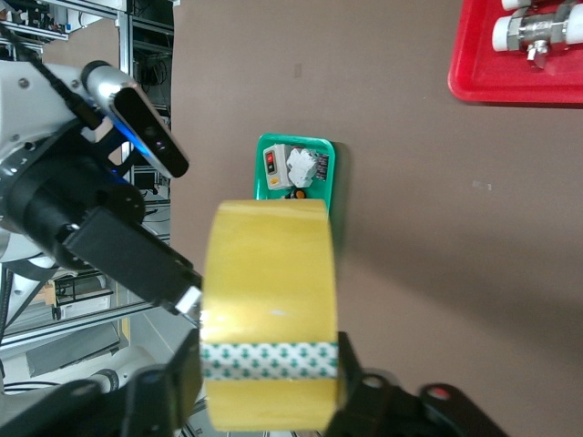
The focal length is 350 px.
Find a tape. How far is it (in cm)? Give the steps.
Pixel: (268, 332)
Edge pixels: (201, 316), (335, 314)
Apparent span = √((335 − 201)² + (316 − 314)²) = 134 px
Actual span ≈ 4.9 cm
Distance = focal length × actual span / apparent span = 350 × 4.9 / 134 = 12.8 cm
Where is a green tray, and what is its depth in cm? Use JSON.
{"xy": [321, 188], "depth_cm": 77.0}
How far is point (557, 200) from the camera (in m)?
0.460
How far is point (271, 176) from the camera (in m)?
0.823
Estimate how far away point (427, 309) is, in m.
0.617
